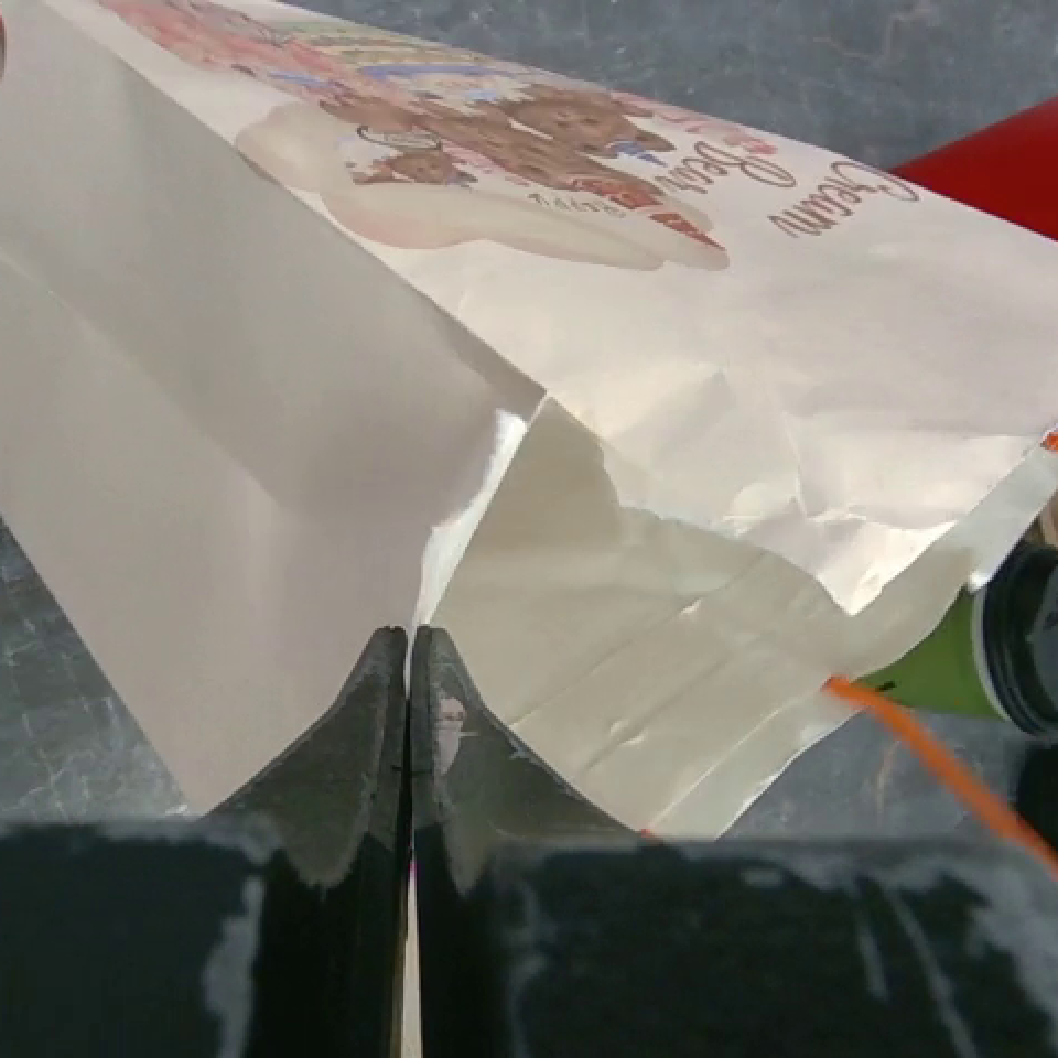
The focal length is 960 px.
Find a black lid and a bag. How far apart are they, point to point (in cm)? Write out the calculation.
Black lid: at (1048, 616), depth ~ 42.3 cm
Bag: at (411, 336), depth ~ 14.1 cm
Offset in the image plane ~ 28.9 cm
Depth offset = 42.3 - 14.1 = 28.2 cm
Total distance = sqrt(offset in the image plane**2 + depth offset**2) = sqrt(28.9**2 + 28.2**2) = 40.4 cm
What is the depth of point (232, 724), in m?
0.18
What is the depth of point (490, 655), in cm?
20.5
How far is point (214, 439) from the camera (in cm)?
17.5
